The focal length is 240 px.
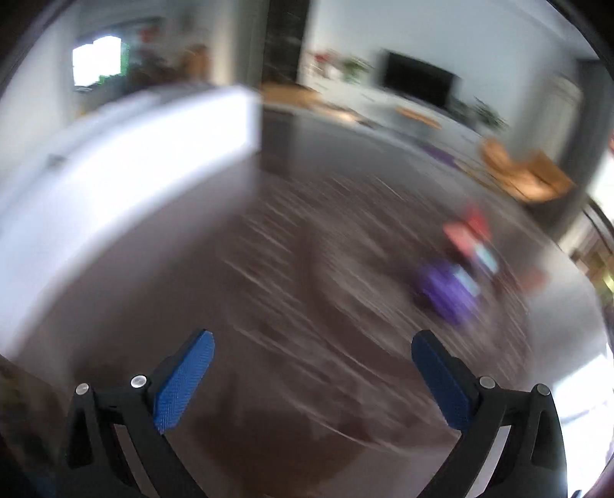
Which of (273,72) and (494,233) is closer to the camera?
(494,233)

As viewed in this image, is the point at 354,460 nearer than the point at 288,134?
Yes

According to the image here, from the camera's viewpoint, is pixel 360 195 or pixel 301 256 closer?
pixel 301 256

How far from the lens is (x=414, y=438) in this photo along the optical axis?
0.473ft

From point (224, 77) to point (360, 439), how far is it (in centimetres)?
438.3

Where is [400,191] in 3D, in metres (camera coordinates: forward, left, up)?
(0.403, -0.167, 0.135)

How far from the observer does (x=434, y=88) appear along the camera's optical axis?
182.5 cm

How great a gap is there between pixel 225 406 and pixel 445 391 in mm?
154

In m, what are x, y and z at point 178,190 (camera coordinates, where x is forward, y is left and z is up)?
(0.324, 0.211, 0.117)

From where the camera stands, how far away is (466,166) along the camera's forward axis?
79.25 inches

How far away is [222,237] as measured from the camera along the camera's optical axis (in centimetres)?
27.1

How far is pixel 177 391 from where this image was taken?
71 millimetres

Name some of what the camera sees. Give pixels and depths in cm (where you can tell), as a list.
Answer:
- purple packet (447,291)
- dark worktop (292,307): 22.3 cm

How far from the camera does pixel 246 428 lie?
141mm

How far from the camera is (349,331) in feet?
0.698

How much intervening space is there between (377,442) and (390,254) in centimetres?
21.5

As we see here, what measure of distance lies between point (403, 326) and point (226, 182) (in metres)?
0.326

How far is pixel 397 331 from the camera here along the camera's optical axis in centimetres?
21.6
